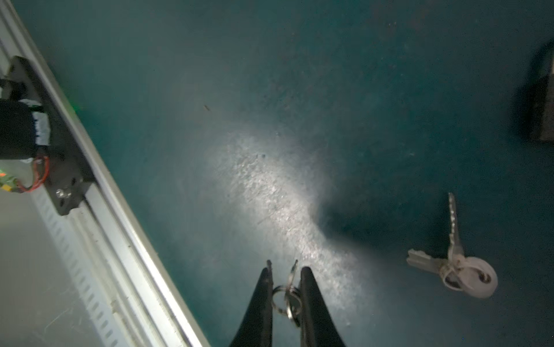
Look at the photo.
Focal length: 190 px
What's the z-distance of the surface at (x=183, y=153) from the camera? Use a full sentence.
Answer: The range from the camera to the surface at (x=183, y=153) is 17.5 cm.
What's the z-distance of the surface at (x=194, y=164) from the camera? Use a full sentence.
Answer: The range from the camera to the surface at (x=194, y=164) is 17.1 cm.
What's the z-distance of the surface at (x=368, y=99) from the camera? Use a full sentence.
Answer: The range from the camera to the surface at (x=368, y=99) is 12.2 cm.
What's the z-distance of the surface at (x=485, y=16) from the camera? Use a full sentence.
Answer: The range from the camera to the surface at (x=485, y=16) is 10.2 cm.
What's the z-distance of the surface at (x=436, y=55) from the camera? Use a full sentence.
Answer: The range from the camera to the surface at (x=436, y=55) is 11.0 cm.
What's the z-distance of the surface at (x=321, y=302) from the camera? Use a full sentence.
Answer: The range from the camera to the surface at (x=321, y=302) is 6.9 cm.
